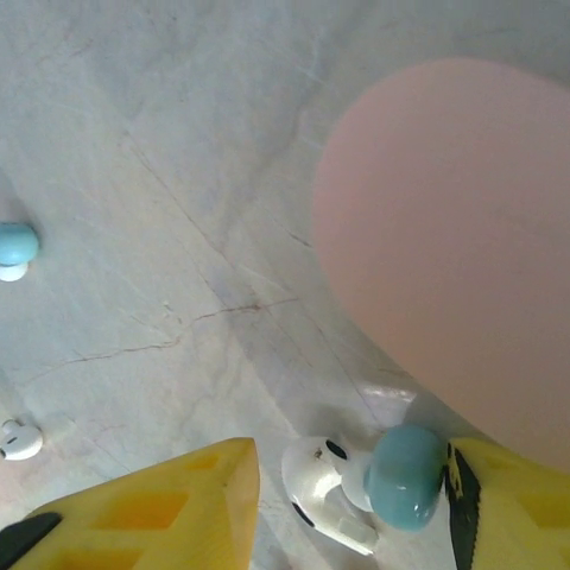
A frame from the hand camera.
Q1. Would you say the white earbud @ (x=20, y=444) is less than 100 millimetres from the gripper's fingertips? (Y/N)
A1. N.

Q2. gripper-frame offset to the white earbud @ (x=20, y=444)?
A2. Left: 146 millimetres, down: 82 millimetres, forward: 85 millimetres.

